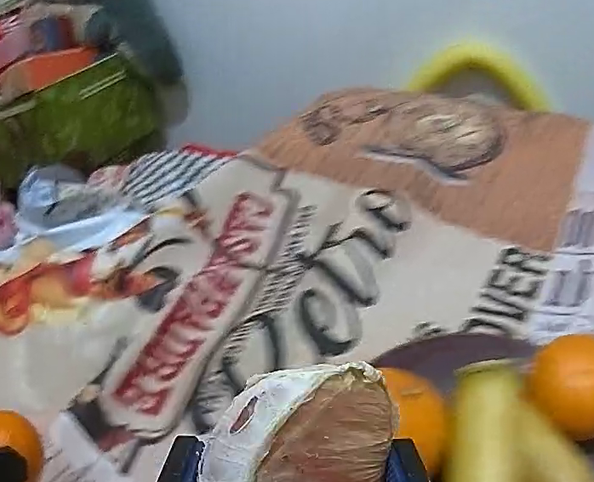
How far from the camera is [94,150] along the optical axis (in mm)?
1452

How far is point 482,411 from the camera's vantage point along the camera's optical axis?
22.9cm

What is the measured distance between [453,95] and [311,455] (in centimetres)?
129.0

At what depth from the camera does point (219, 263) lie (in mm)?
452

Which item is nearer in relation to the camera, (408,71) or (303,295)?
(303,295)

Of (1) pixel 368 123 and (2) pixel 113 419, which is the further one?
(1) pixel 368 123

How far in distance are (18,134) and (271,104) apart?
75.5 cm

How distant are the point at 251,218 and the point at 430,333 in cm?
20.9

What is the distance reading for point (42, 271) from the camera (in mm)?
413

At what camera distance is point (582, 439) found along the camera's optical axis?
24.6 cm

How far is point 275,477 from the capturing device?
9.7 cm

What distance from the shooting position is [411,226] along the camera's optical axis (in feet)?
1.482

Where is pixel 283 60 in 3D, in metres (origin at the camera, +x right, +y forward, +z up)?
(-0.036, 1.436, 0.513)

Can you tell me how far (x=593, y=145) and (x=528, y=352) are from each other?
32.3 cm

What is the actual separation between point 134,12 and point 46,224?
0.969 metres

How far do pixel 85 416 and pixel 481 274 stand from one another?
0.313 m

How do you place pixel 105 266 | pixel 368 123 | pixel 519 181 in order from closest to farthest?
pixel 105 266 < pixel 519 181 < pixel 368 123

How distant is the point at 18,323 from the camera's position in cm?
37.3

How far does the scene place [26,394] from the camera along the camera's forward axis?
34.5 cm

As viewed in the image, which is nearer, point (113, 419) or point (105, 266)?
point (113, 419)

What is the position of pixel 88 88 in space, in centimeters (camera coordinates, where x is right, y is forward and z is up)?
(-59.7, 141.1, 46.1)

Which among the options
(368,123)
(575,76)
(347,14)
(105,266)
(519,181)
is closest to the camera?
(105,266)

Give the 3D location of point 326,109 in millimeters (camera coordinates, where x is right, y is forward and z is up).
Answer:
(33, 591, 152)
